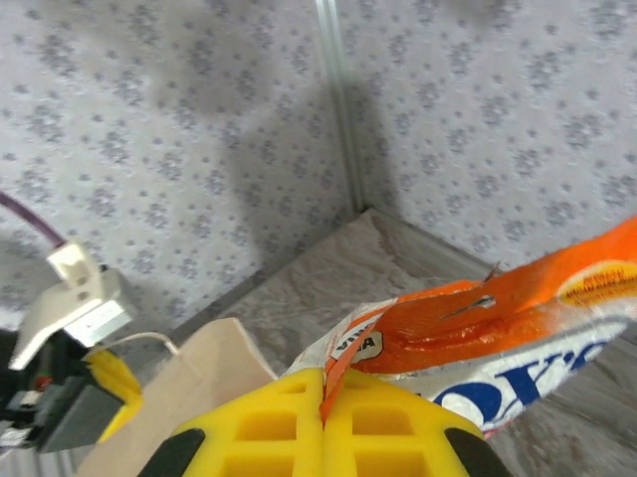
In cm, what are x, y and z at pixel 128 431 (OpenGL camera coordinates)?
(-18.4, -18.6, -37.1)

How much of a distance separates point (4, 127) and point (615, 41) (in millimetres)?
701

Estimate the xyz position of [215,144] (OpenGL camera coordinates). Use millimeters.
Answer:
(-177, 161, -660)

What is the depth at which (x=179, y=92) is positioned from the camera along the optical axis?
587mm

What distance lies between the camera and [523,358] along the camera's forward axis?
0.316ft

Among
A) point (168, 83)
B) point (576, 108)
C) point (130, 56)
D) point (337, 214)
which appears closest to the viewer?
point (576, 108)

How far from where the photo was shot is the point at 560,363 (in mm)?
99

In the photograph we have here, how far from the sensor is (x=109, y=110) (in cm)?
53.9

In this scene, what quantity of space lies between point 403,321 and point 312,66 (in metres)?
0.702

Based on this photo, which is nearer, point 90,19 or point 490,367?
point 490,367

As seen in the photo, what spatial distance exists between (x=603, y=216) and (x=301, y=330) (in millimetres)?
487

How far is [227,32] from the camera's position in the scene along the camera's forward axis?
0.593 meters

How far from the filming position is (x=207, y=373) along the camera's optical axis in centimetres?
41.4

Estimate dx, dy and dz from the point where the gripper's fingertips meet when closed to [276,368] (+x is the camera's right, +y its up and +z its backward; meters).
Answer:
(-0.074, -0.180, -0.554)

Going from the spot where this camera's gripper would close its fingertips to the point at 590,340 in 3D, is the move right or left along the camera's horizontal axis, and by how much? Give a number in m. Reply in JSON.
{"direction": "right", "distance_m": 0.067}

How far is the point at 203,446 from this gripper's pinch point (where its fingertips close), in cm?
3.9

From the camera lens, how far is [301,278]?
78.6cm

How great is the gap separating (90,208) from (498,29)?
2.010 feet

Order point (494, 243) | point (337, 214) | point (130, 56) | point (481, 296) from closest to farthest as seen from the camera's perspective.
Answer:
point (481, 296)
point (130, 56)
point (494, 243)
point (337, 214)

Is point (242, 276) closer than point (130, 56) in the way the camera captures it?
No

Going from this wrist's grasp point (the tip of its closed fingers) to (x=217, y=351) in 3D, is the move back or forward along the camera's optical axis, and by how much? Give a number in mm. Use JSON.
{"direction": "forward", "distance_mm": 319}

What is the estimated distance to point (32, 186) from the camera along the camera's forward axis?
20.39 inches

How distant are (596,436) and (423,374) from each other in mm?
548

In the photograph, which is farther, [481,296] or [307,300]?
[307,300]

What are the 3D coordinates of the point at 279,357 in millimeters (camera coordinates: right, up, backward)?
(-69, -202, -663)

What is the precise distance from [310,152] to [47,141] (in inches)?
17.64

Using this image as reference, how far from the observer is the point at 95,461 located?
14.31 inches
